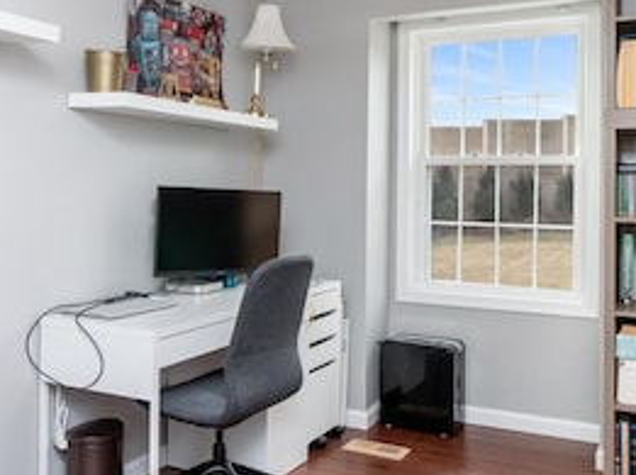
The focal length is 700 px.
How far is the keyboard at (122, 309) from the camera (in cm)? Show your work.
Opposite edges: (80, 316), (171, 299)
Physical size ≈ 35.4 cm
Size in the image = √((171 - 80)² + (316 - 299)²) = 93 px
Distance from the camera = focal length · physical size / size in the image = 700 · 35.4 / 93 = 266.5 cm
